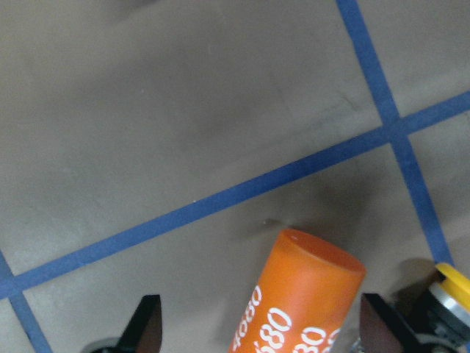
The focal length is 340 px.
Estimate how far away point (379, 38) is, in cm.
17.9
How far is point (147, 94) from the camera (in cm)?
18.6
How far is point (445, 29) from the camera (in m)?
0.178
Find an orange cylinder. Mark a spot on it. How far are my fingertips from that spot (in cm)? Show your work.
Where the fingertips would meet: at (263, 300), depth: about 16.0 cm
Orange cylinder: at (311, 279), depth: about 15.0 cm
Forward = object depth - fingertip depth = 15.0 - 16.0 = -1.0 cm
Right of the fingertips: about 2.0 cm
Down from the fingertips: about -1.3 cm
Distance = sqrt(forward^2 + right^2 + down^2) = sqrt((-1.0)^2 + 2.0^2 + (-1.3)^2) = 2.6 cm
